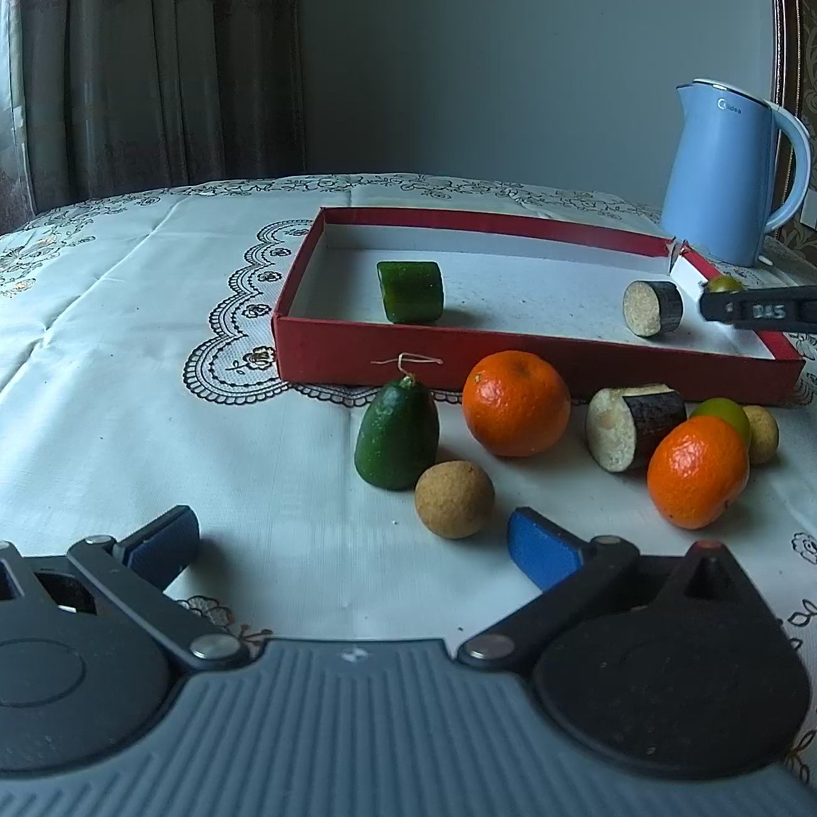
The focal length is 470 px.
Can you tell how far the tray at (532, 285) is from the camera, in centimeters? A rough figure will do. About 31 centimeters
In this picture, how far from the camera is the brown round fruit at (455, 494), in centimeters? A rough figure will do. About 14 centimeters
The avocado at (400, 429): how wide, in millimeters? About 28 millimeters
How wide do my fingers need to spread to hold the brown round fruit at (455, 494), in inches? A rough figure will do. About 1 inch
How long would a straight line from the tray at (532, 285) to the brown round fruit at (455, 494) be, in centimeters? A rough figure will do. About 22 centimeters
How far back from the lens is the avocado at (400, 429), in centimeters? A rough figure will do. About 16 centimeters
